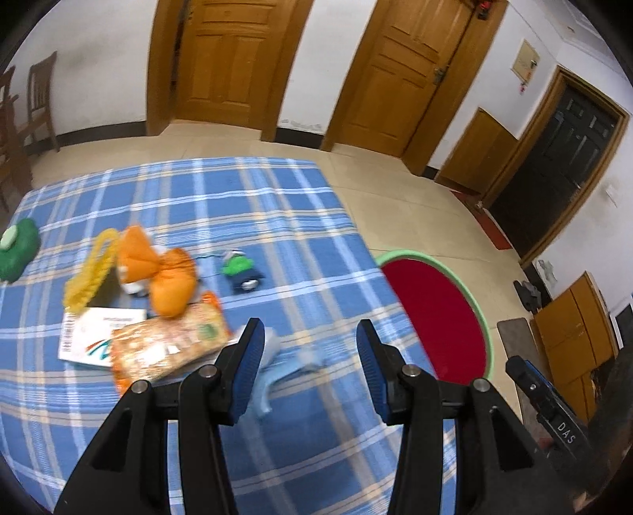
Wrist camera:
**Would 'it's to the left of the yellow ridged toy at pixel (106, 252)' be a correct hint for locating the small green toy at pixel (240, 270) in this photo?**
No.

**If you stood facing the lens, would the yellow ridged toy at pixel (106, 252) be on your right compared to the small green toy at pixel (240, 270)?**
Yes.

